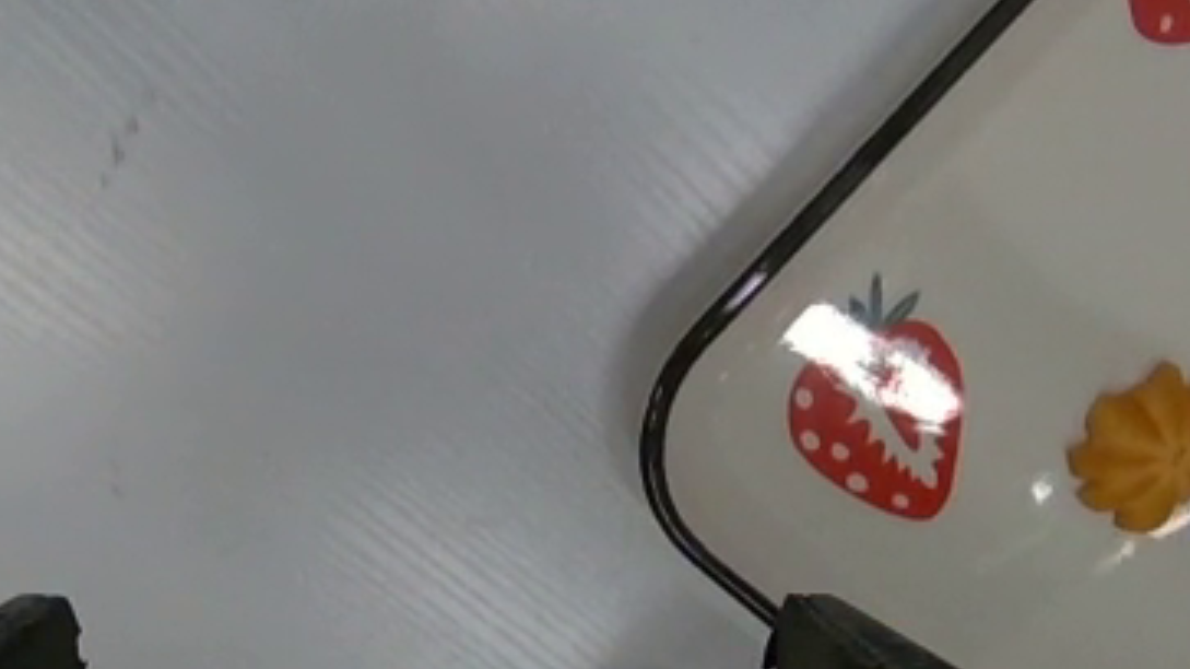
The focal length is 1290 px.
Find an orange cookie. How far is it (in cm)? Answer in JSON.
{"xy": [1155, 444], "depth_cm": 34.2}
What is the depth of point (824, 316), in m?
0.323
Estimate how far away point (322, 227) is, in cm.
30.7
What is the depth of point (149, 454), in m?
0.328
